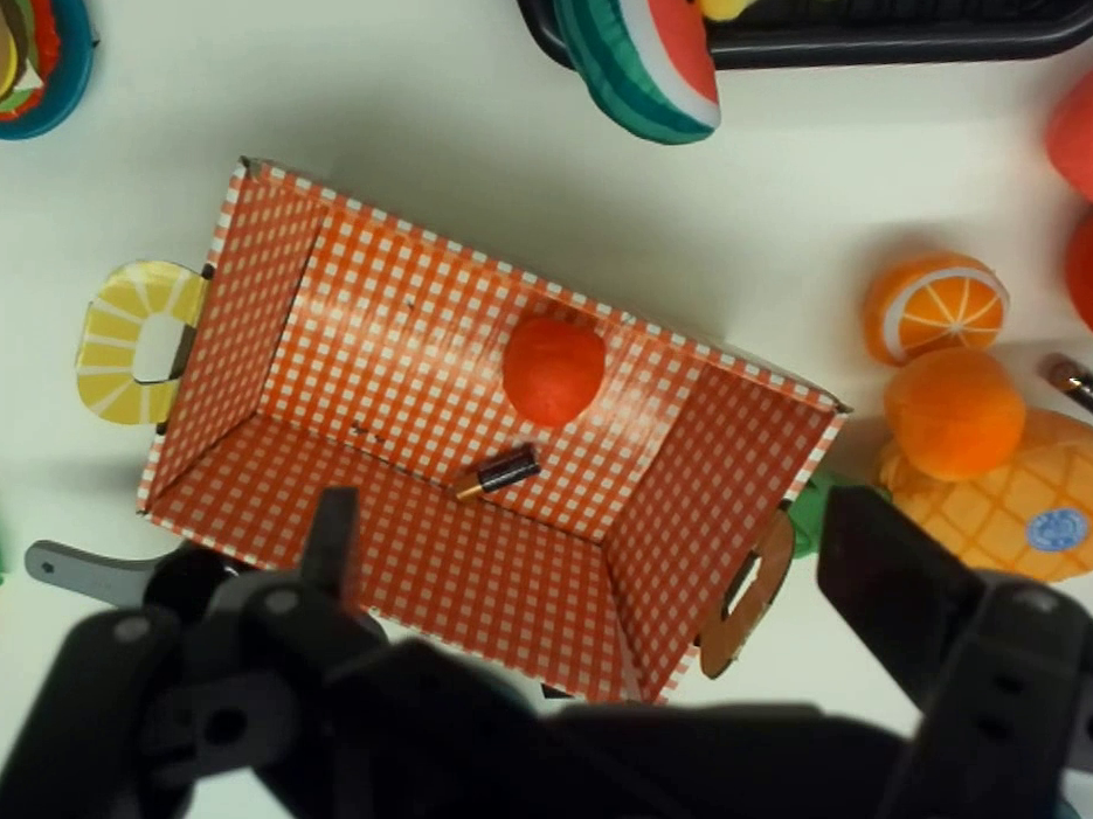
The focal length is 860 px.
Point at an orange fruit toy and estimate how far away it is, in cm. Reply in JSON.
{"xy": [554, 373], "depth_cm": 40.3}
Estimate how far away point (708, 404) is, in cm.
42.7
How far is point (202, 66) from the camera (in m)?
0.41
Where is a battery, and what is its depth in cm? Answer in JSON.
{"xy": [504, 470], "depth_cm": 46.4}
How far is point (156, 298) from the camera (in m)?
0.35
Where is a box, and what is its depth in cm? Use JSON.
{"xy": [476, 576], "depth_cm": 44.3}
